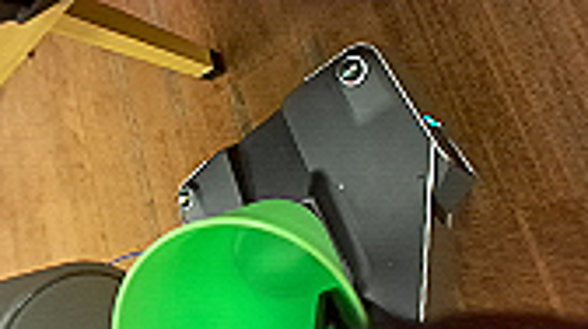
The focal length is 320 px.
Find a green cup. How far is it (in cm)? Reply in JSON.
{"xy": [243, 271], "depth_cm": 17.8}
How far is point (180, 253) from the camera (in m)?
0.150
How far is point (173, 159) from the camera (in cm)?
131.2
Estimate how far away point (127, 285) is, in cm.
13.7
